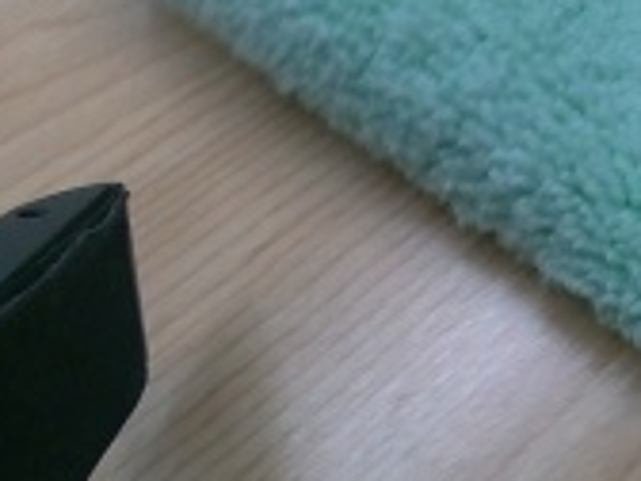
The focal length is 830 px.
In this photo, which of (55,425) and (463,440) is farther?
(463,440)

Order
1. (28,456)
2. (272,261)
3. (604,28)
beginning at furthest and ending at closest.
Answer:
1. (272,261)
2. (604,28)
3. (28,456)

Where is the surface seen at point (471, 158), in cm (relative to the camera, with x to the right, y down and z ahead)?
(1.8, -1.0, 9.7)

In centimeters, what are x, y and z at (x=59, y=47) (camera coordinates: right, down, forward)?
(-4.2, -3.2, 14.4)

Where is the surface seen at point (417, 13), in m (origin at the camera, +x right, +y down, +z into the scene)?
(0.012, -0.028, 0.100)

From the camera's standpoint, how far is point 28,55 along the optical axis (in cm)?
14.5

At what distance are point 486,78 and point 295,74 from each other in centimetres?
2.6

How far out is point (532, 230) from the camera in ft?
0.31

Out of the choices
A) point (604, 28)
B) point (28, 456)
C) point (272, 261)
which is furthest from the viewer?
point (272, 261)

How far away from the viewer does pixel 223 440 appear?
4.30 inches

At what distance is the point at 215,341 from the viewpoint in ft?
0.38

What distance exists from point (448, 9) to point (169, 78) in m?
0.05

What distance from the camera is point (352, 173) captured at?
0.12 m

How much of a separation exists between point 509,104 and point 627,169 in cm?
1.6

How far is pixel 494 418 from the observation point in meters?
0.10

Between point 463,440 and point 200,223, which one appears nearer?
point 463,440

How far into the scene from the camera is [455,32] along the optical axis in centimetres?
9.9

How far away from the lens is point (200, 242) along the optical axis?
0.12 metres

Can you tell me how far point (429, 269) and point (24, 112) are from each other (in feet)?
0.23

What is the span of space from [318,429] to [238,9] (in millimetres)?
55

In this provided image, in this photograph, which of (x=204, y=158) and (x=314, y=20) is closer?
(x=314, y=20)

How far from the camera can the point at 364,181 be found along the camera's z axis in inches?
4.72
